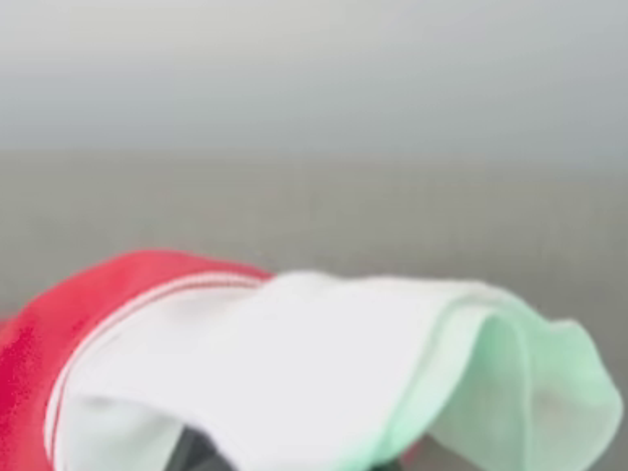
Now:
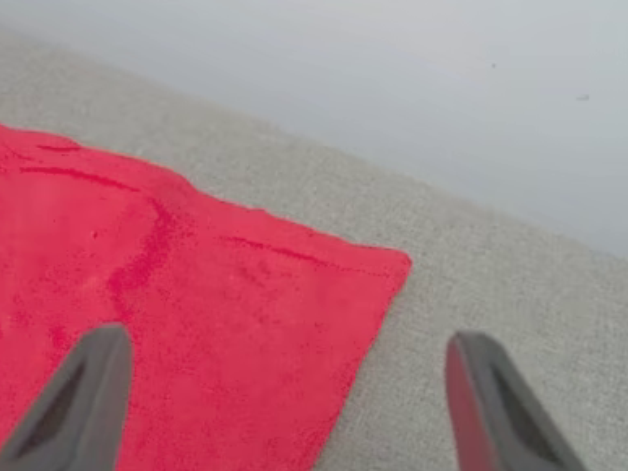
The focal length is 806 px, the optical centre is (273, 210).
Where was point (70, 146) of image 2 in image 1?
[212, 250]
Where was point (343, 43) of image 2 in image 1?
[418, 45]
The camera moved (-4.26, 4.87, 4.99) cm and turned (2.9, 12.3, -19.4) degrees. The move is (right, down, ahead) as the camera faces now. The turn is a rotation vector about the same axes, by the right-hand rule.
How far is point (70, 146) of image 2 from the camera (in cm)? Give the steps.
Match in image 1: (212, 250)
Lens distortion: small
With the camera's turn undone = (212, 250) rotated by (-2.9, -12.3, 19.4) degrees = (18, 239)
Parallax in y = 239 − 146 = 93 px
Pixels from centre = 239 − 210 = 29 px
Depth = (focal length × move down − pixels from centre × move ahead) / parallax = (806 × 4.87 − 29 × 4.99) / 93 = (3925.22 − 144.71) / 93 = 3780.51 / 93 = 40.7 cm
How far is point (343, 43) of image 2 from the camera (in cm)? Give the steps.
Match in image 1: (418, 45)
Lens distortion: small
With the camera's turn undone = (418, 45) rotated by (-2.9, -12.3, 19.4) degrees = (284, 117)
Parallax in y = 117 − 43 = 74 px
Pixels from centre = 117 − 210 = -93 px
Depth = (focal length × move down − pixels from centre × move ahead) / parallax = (806 × 4.87 − (-93) × 4.99) / 74 = (3925.22 − (-464.07)) / 74 = 4389.29 / 74 = 59.3 cm
